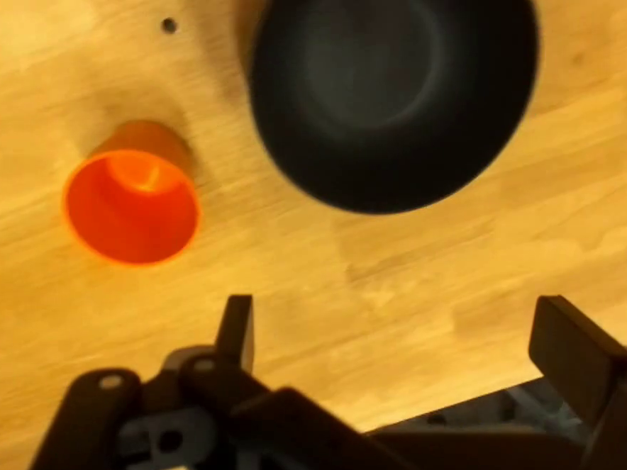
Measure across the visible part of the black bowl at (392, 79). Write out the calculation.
Real span ≈ 16.4 cm
Edges: (252, 106), (525, 106)
Span in pixels = 525 - 252 = 273 px
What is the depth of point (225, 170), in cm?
38.2
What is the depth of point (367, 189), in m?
0.354
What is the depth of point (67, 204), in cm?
29.1
